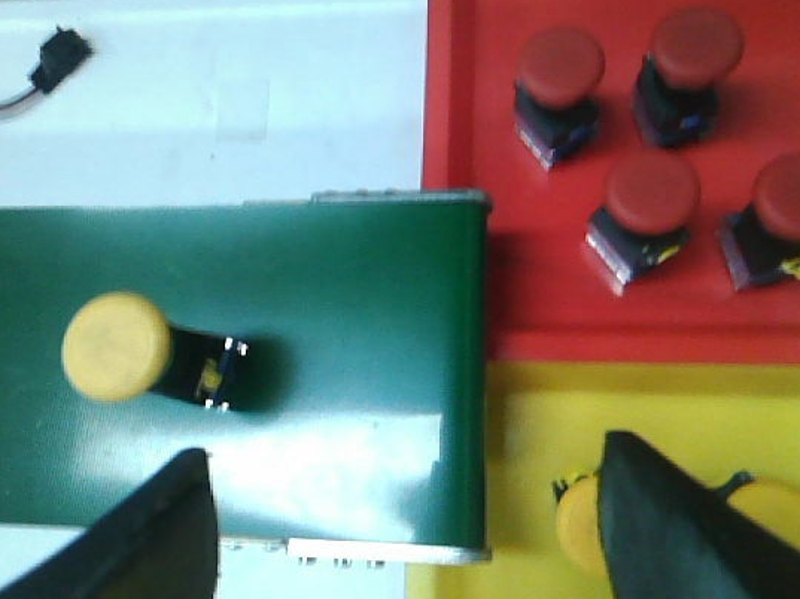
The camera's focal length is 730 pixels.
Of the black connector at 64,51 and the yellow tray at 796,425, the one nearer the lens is the yellow tray.
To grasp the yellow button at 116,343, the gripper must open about 3.7 cm.
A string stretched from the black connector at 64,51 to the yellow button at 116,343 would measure 26.7 cm.
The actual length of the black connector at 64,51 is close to 3.9 cm.
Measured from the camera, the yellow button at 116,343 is 25.5 cm away.
